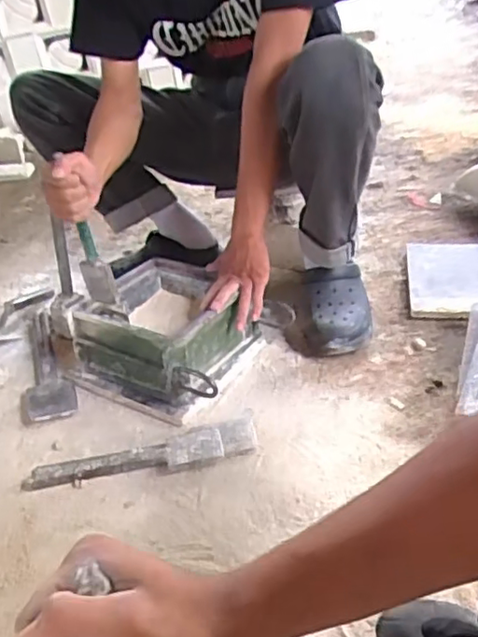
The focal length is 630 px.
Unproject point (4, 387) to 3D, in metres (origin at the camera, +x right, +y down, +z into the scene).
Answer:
(-0.393, 0.116, 1.044)

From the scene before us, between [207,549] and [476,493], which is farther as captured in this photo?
[207,549]

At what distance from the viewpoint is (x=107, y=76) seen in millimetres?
970

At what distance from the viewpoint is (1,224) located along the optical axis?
160.9 cm

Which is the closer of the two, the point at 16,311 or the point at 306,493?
the point at 306,493

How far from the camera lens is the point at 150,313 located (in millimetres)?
1032

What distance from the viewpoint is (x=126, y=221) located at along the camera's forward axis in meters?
1.214

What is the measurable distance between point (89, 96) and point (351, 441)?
0.746 m

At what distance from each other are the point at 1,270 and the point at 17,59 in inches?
37.36

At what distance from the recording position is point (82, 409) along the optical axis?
98.3 cm

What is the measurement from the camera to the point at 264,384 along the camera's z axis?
102.1cm

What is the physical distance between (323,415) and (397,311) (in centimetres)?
31.1

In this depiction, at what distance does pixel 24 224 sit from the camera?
1.640 m

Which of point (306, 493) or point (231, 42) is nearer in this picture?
point (306, 493)

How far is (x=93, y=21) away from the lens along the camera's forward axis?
0.872m

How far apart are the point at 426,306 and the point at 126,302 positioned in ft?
1.724

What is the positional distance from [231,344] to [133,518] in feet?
1.083

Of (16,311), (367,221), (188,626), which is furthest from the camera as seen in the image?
(367,221)

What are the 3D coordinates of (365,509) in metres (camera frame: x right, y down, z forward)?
(0.068, 0.103, 0.334)

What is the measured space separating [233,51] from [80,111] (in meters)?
0.300

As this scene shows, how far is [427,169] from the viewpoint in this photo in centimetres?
175.3

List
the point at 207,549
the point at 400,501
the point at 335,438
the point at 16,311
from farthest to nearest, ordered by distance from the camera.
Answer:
1. the point at 16,311
2. the point at 335,438
3. the point at 207,549
4. the point at 400,501

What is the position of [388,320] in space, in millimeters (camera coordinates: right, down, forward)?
(272, 4, 1137)
